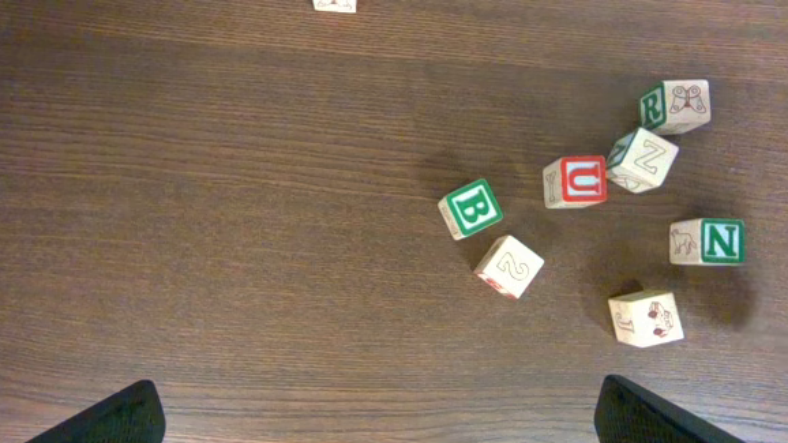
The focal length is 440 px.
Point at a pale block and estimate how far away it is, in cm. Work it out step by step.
Location: (644, 311)
Edges: (640, 291), (652, 345)
Size in pixels = sqrt((652 - 640)**2 + (345 - 291)**2) = 55 px
Physical size ~ 3.5 cm
Depth = focal length * physical size / size in pixels = 440 * 3.5 / 55 = 28.0 cm
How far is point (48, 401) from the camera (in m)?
0.306
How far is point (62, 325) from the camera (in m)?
0.309
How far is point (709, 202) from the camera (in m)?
0.325
